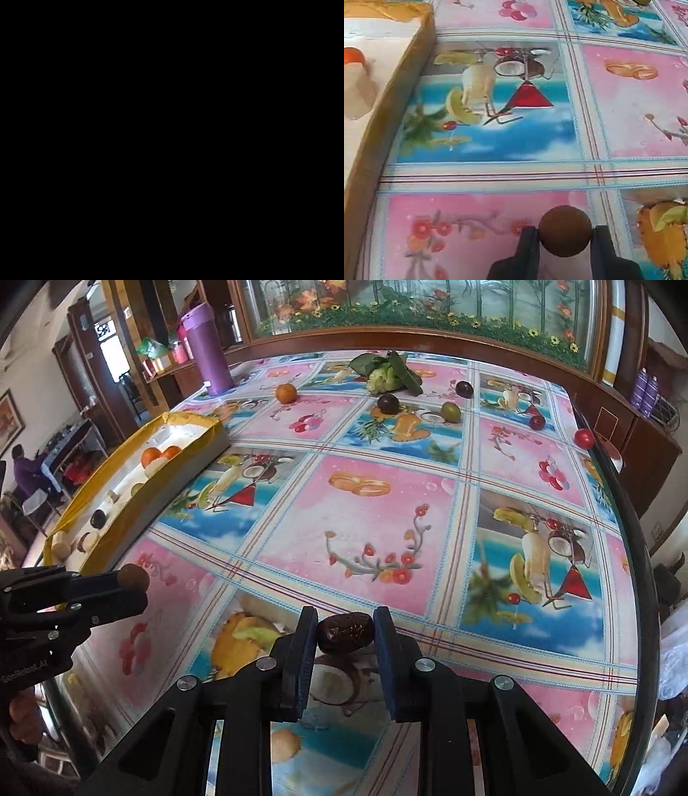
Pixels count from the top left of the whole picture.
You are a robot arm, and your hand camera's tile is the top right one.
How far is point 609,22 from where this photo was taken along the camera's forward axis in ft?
1.002

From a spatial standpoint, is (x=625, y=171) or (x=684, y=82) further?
(x=684, y=82)

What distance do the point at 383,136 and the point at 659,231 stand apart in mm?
181

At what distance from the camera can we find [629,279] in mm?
76

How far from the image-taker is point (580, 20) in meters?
0.302

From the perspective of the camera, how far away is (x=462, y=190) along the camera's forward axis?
0.180 metres

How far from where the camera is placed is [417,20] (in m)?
0.245

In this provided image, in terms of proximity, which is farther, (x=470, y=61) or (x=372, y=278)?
(x=470, y=61)

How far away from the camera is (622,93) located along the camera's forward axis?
0.784 feet

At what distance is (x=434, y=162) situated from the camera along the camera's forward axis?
19.0cm

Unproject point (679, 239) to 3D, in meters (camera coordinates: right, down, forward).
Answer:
(0.101, 0.063, 0.164)

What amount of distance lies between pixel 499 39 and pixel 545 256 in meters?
0.193

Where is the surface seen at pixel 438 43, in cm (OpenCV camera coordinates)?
(-7.3, -8.7, 26.2)

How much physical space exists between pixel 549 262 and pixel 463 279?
0.048 metres

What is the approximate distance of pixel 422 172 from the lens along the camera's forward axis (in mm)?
185

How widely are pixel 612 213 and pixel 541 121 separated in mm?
81

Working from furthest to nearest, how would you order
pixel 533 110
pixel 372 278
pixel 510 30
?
1. pixel 510 30
2. pixel 533 110
3. pixel 372 278

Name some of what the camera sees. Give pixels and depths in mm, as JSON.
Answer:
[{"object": "round brown fruit", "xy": [565, 231], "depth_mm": 111}]
